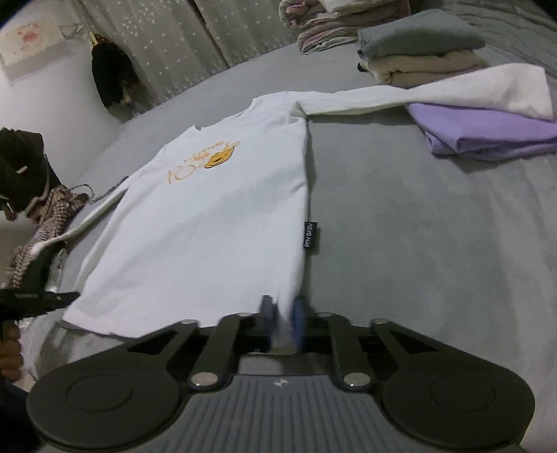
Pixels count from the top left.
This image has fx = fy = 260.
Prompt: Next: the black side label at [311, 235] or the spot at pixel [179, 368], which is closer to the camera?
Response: the spot at pixel [179, 368]

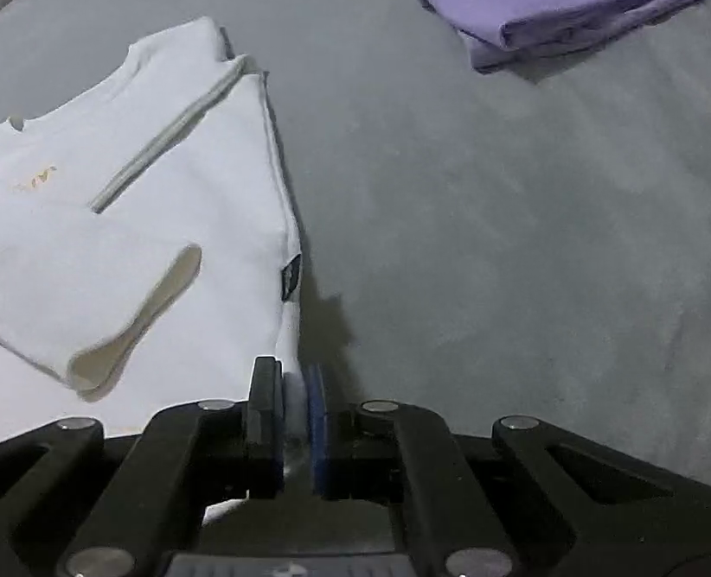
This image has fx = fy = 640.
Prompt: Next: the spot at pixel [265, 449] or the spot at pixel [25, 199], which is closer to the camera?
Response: the spot at pixel [265, 449]

